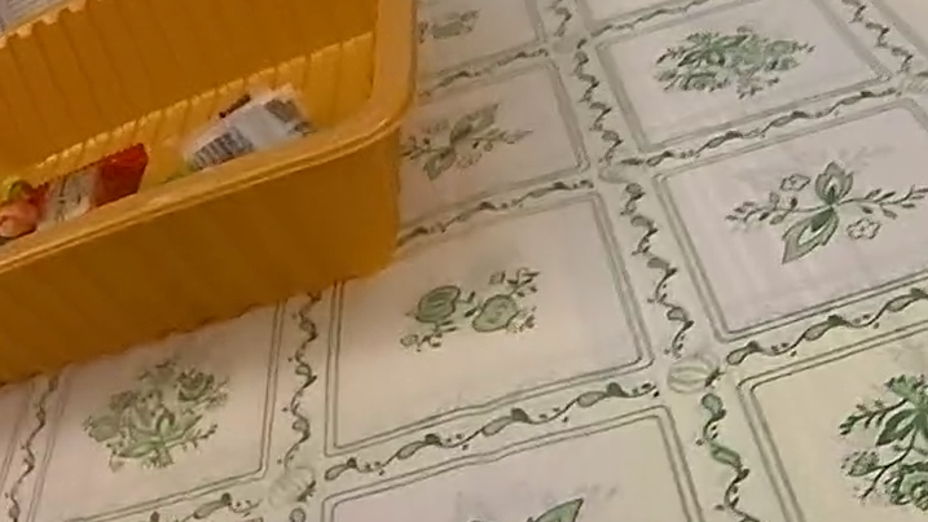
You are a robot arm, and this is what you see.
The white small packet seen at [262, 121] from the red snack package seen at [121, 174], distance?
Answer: The estimated distance from the red snack package seen at [121, 174] to the white small packet seen at [262, 121] is 6.2 centimeters.
